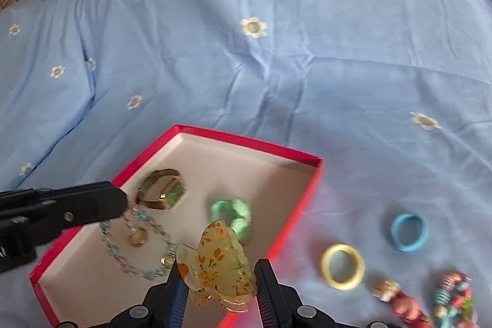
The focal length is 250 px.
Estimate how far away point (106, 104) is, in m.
0.604
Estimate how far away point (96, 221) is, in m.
0.126
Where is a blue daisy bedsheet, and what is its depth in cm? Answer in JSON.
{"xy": [355, 50], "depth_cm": 31.6}
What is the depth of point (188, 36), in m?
0.436
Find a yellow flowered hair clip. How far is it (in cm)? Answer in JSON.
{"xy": [215, 270], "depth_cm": 11.1}
